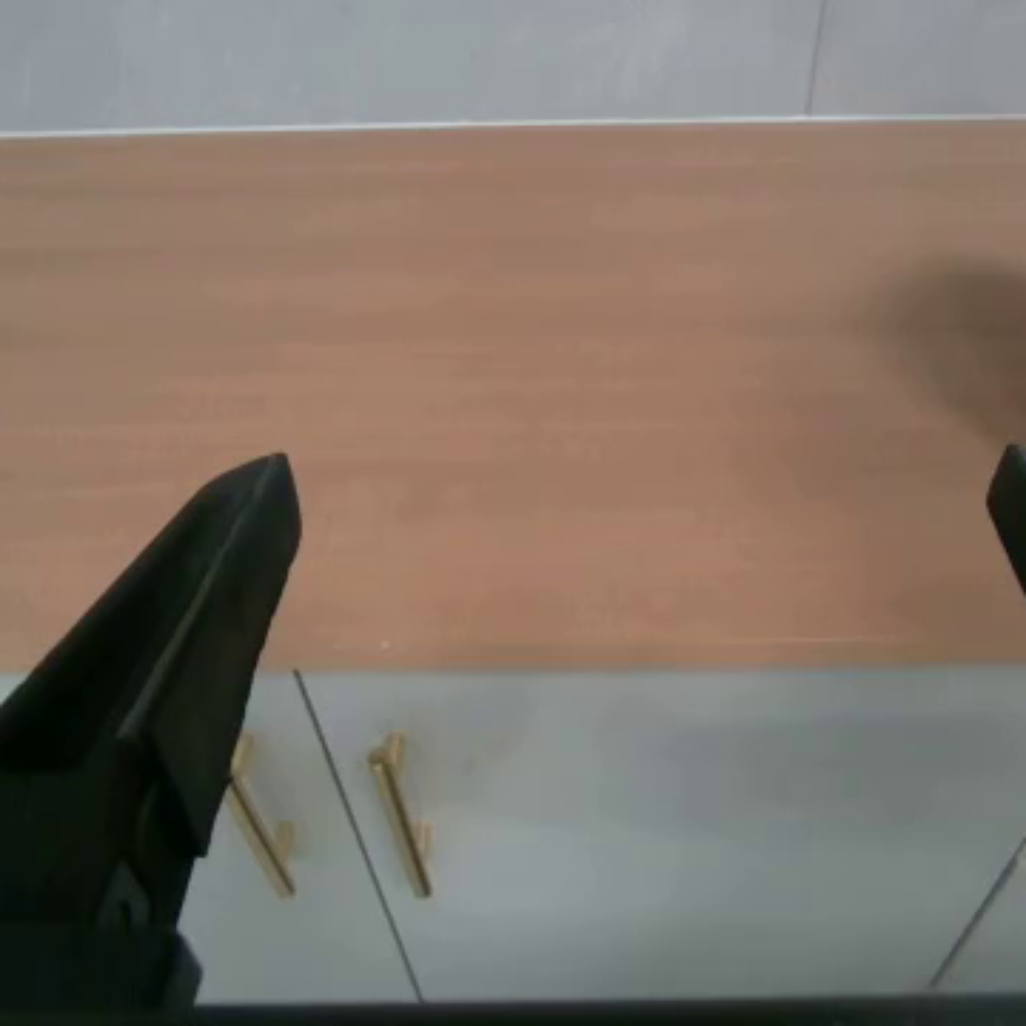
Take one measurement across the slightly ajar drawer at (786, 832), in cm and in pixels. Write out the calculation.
True span ≈ 40.6 cm
Opposite edges: (364, 836), (1025, 831)
Apparent span = √((1025 - 364)² + (836 - 831)²) = 661 px
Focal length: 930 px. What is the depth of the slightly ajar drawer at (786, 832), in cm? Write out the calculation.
Distance = focal length · true span / apparent span = 930 · 40.6 / 661 = 57.1 cm
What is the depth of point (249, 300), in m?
0.63
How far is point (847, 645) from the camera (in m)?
0.41
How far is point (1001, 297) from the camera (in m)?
0.63
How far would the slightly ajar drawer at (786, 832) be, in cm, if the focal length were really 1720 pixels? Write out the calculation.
Distance = focal length · true span / apparent span = 1720 · 40.6 / 661 = 105.6 cm
